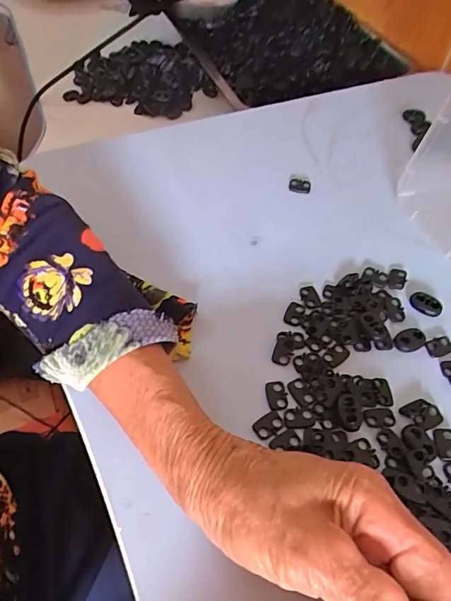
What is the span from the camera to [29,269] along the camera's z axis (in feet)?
0.823

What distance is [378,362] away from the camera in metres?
0.288

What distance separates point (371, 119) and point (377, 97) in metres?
0.047

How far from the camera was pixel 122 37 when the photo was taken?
0.672 metres

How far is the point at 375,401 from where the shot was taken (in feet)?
0.885

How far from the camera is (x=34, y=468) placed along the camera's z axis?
0.363 metres

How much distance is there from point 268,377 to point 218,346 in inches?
1.51

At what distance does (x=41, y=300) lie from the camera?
0.247m

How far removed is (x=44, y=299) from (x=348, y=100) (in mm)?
372

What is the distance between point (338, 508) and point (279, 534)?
0.029 m

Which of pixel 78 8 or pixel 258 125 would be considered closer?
pixel 258 125

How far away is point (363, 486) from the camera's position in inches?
7.26

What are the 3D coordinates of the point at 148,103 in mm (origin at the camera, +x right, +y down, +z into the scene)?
(-95, -244, 548)

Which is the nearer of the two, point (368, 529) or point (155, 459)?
point (368, 529)

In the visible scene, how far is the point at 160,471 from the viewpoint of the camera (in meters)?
0.214

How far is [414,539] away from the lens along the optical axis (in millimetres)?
174

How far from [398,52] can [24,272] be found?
0.564m

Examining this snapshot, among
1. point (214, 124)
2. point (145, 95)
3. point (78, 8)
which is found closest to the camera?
point (214, 124)

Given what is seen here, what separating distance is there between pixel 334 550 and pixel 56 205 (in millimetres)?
235

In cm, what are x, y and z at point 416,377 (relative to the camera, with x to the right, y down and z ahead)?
(12.2, 4.9, 28.2)

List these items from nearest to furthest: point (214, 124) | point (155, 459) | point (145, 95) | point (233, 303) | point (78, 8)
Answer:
point (155, 459) < point (233, 303) < point (214, 124) < point (145, 95) < point (78, 8)

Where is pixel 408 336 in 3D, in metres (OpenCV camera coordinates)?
(0.122, 0.024, 0.295)

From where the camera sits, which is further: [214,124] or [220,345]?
[214,124]
